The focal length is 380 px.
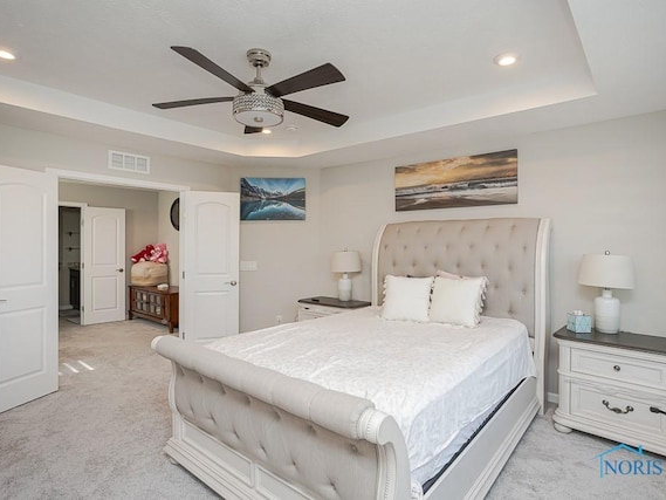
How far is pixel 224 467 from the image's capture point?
6.71ft

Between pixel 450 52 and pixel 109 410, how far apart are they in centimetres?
371

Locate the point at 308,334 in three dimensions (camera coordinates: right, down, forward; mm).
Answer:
(-165, 579, 2623)

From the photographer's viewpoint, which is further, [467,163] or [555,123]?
[467,163]

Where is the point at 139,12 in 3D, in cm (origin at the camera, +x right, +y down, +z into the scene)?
(-104, -128, 210)

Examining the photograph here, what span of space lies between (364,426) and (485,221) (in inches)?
107

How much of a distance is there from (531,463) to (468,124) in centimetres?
254

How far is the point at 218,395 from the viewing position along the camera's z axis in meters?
2.06

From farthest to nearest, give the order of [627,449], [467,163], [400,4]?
[467,163] → [627,449] → [400,4]

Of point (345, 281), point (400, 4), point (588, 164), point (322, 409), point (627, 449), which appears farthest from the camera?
point (345, 281)

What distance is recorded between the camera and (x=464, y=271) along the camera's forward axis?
348cm

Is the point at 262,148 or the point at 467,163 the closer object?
the point at 467,163

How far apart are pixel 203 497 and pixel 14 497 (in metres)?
0.99

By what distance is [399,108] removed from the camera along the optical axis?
135 inches

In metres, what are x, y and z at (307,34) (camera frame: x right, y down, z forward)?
(-0.15, -1.28, 2.26)

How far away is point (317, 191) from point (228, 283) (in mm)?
1656

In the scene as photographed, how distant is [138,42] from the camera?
7.89 ft

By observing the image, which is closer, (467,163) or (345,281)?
(467,163)

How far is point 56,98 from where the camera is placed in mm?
3173

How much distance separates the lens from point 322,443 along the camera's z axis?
1.54m

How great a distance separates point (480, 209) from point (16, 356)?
4.29 m

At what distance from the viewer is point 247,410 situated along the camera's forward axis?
187 cm

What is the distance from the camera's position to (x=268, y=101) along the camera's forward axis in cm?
227
